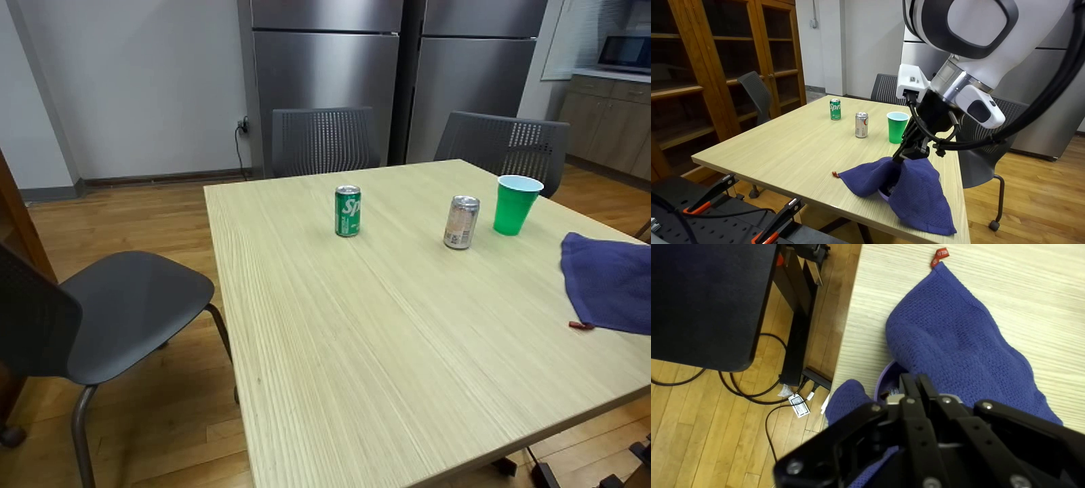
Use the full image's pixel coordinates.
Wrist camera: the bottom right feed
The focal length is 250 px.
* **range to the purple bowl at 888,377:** 29.8 cm.
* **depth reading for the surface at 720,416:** 96.6 cm.
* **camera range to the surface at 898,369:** 30.0 cm.
